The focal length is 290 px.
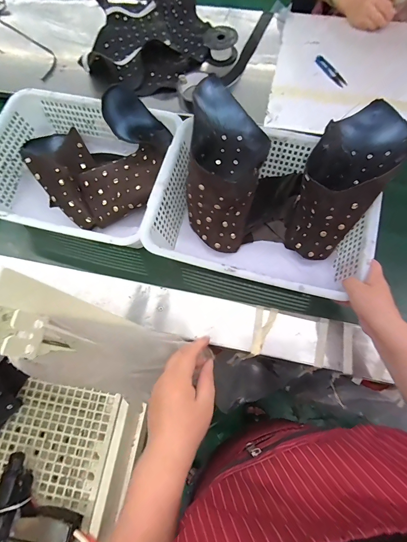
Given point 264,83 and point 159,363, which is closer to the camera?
point 159,363

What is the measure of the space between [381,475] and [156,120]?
2.145ft

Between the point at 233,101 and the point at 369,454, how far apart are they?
0.596m

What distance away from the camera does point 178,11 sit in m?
0.800

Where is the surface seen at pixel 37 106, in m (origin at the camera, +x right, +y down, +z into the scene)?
(-0.361, -0.358, 0.661)

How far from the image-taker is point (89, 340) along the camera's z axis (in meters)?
0.299

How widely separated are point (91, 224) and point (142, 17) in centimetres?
63.2

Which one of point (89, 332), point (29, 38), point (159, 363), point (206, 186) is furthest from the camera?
point (29, 38)

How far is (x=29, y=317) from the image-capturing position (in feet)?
0.757

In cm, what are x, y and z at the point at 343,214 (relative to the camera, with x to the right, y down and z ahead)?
(23.7, -9.5, 48.6)

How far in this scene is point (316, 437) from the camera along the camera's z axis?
28.1 centimetres

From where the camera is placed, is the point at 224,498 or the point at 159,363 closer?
the point at 224,498

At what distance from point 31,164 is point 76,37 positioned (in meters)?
0.516

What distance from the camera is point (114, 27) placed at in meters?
0.805

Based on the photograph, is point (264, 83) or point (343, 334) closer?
point (343, 334)

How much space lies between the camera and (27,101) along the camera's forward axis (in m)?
0.646

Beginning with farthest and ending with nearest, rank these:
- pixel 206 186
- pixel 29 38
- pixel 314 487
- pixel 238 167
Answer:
pixel 29 38 → pixel 238 167 → pixel 206 186 → pixel 314 487

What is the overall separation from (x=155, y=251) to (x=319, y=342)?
328mm

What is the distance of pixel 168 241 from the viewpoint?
1.921 ft

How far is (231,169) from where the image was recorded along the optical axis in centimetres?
56.2

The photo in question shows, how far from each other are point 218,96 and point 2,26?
750mm

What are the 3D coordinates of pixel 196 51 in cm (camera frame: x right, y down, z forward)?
(-1.6, -55.2, 75.5)

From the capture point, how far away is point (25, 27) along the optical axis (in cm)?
85.9
